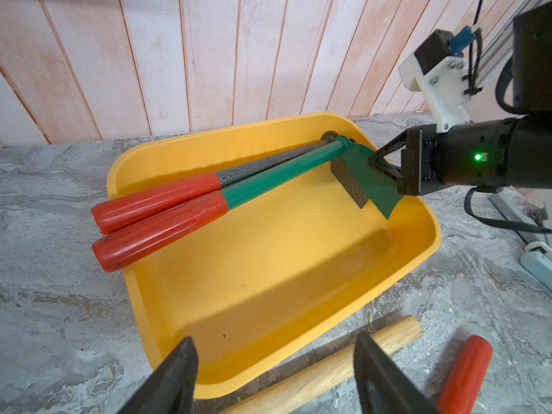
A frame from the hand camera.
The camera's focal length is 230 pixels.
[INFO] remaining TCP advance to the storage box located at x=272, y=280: 15.4 centimetres
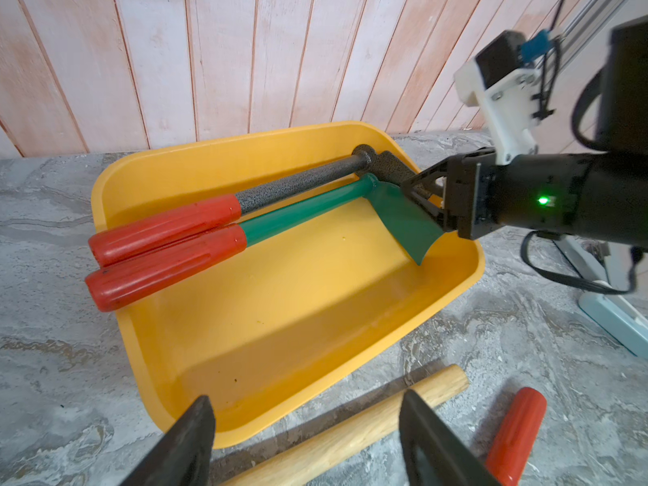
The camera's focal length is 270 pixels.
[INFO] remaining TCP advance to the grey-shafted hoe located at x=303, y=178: 24.1 centimetres
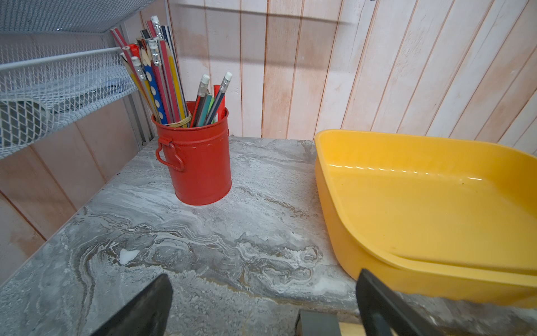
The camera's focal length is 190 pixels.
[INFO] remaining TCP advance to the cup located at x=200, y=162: 15.5 centimetres
